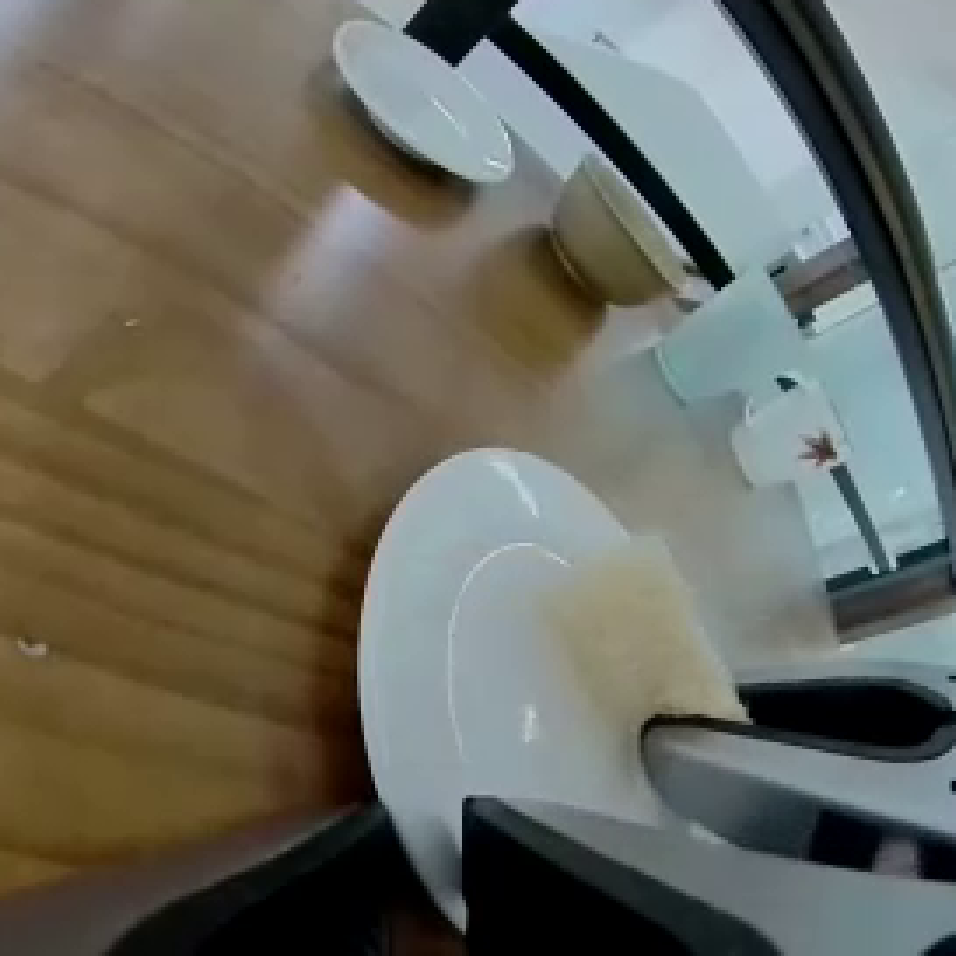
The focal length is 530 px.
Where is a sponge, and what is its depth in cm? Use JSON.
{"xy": [628, 621], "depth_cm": 15.6}
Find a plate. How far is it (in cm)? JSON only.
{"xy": [411, 92], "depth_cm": 24.6}
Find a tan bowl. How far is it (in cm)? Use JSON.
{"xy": [611, 243], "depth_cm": 26.5}
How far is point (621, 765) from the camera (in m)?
0.158
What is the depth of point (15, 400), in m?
0.088
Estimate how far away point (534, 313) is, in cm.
24.5
